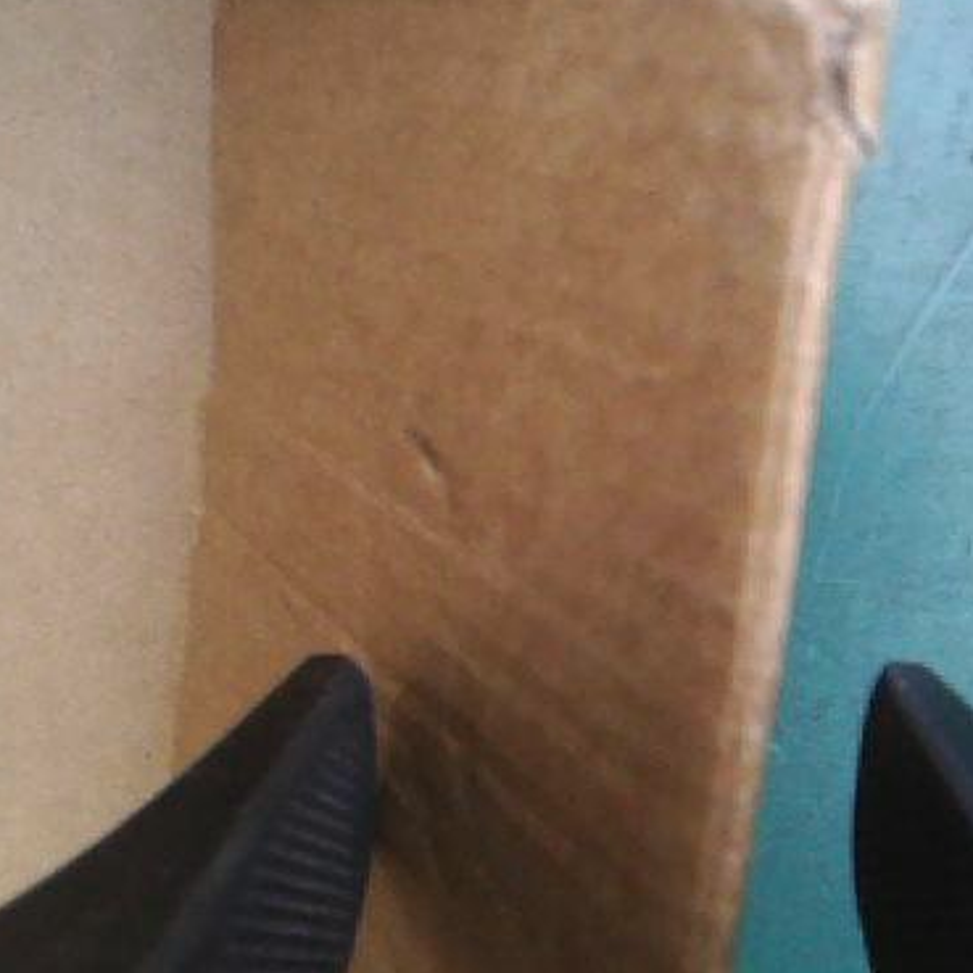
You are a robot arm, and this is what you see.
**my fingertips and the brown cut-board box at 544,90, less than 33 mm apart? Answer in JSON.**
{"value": false}

